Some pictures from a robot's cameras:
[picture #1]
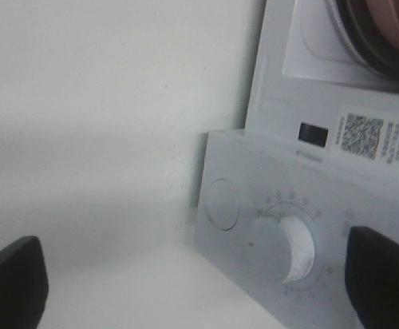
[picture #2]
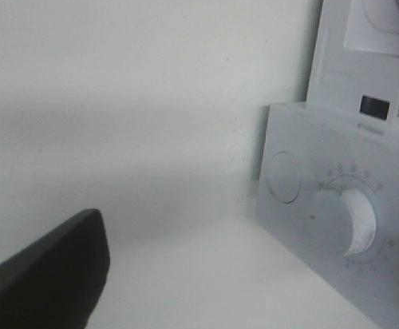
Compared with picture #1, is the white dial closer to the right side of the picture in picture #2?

Yes.

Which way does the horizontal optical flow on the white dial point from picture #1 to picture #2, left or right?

Right.

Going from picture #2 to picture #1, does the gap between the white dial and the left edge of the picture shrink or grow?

Shrink.

